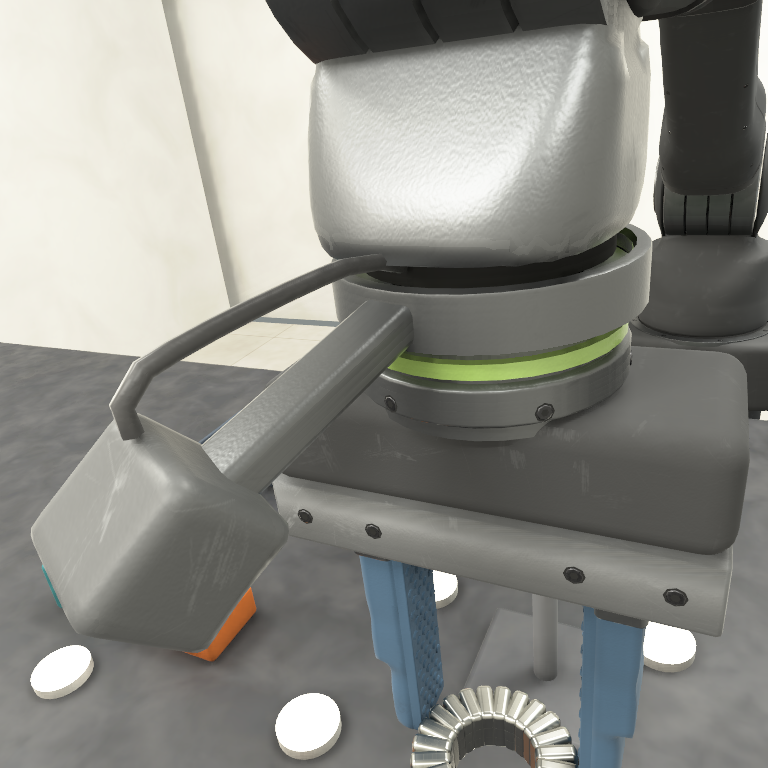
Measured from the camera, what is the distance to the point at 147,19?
2.993 m

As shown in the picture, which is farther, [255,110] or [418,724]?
[255,110]

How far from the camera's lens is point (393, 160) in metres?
0.117

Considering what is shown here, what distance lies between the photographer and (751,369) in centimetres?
76.0

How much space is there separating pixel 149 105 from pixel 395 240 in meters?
3.387

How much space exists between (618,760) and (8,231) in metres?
2.849

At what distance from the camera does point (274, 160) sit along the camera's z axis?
130.38 inches

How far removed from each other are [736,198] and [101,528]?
78.8 centimetres

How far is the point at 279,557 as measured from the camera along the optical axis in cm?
61.0

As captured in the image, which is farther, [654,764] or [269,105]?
[269,105]

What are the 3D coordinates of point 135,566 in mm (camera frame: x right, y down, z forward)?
(-31, 23, 80)

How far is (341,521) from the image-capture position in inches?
6.70

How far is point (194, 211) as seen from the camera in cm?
337.6

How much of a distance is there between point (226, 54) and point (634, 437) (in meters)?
3.548

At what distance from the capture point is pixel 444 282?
123 mm

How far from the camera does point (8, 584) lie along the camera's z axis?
0.619 meters

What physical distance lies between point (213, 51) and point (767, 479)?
10.904 feet

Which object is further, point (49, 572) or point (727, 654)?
point (727, 654)

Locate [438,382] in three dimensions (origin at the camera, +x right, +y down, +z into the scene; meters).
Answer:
(0.011, 0.000, 0.130)

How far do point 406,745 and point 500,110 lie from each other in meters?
0.424

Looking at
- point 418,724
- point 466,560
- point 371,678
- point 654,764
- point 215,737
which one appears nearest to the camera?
point 466,560

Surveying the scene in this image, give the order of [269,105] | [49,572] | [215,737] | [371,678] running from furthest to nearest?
[269,105] > [371,678] > [215,737] > [49,572]

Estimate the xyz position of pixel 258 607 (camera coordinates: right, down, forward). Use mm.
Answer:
(-107, 191, 554)
